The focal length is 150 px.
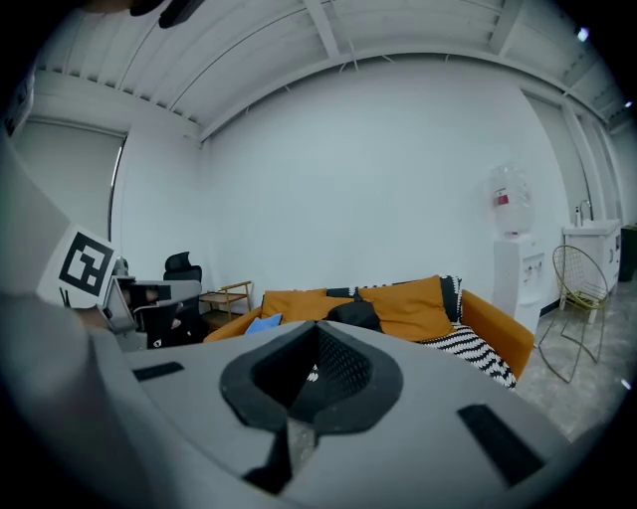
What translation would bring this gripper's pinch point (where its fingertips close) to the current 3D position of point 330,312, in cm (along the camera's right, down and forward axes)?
(6.9, 26.7, 63.7)

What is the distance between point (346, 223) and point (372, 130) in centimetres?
73.1

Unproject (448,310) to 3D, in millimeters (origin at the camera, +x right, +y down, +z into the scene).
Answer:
(795, 368, 719)

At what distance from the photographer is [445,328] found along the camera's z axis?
60.7 cm

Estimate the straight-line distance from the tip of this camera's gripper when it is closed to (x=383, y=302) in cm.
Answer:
84.3

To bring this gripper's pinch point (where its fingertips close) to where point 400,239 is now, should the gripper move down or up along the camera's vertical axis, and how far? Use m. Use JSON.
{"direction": "up", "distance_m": 0.131}

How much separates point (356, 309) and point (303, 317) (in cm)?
32.5

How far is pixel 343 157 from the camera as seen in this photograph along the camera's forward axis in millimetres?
987

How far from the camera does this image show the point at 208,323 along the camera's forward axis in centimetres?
112.5

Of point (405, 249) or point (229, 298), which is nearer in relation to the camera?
point (405, 249)

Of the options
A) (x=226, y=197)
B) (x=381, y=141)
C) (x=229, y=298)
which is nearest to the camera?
(x=381, y=141)

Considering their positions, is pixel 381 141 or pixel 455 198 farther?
pixel 381 141

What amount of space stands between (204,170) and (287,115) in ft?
4.114

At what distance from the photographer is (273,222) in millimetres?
1222

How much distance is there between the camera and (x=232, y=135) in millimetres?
1343

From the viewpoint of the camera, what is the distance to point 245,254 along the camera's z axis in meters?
1.352

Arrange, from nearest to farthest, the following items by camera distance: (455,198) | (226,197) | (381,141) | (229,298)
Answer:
(455,198)
(381,141)
(229,298)
(226,197)

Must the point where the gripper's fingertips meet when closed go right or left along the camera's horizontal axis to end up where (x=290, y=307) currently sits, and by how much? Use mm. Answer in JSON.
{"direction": "left", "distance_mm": 179}

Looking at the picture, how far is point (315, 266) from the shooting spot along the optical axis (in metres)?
1.134

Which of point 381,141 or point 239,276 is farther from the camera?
point 239,276

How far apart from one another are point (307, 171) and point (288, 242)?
1.901 ft

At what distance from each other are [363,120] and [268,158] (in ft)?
2.836

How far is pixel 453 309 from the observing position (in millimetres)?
716

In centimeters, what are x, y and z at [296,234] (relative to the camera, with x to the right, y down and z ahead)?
(-18.0, -13.2, 116.2)

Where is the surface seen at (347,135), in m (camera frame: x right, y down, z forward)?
(0.217, -0.869, 0.958)

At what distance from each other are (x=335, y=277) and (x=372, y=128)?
1151 mm

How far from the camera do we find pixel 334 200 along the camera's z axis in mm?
1040
